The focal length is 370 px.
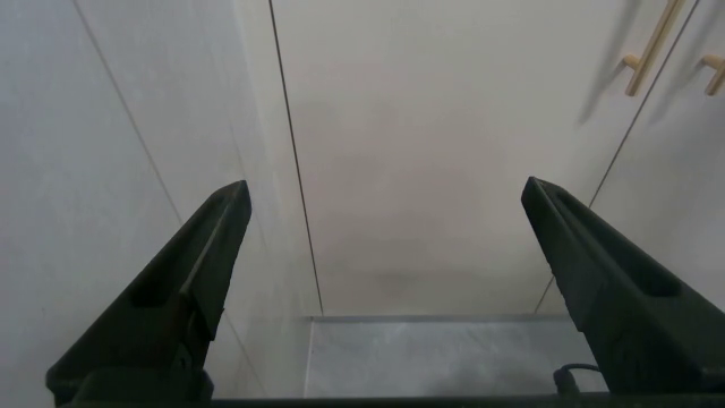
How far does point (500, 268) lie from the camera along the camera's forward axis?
2.200 feet

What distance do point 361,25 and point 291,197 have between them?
0.264 m

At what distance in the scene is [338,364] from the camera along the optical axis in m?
0.708

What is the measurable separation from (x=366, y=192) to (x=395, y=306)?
0.301m

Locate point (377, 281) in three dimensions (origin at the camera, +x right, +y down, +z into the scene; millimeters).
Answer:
(29, 134, 690)

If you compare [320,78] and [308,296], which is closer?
[320,78]

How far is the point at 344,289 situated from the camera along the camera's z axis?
70.7 cm

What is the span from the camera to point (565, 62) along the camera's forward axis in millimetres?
428

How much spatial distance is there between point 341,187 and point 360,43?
0.205m

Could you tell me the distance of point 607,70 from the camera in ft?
1.428

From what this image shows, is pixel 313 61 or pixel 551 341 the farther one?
pixel 551 341

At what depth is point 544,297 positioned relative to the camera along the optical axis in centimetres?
73.3

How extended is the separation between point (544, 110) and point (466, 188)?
14.8 centimetres

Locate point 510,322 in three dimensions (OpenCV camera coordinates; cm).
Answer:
(31.5, 23.9, 77.8)

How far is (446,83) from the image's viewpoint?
441 mm

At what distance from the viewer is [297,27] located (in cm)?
39.9

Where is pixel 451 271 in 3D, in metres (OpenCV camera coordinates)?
(0.164, 0.113, 0.676)

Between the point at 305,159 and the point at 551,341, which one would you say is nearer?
the point at 305,159

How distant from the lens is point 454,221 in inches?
23.29

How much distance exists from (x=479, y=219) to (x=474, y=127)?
0.170 metres

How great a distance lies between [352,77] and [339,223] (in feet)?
0.785
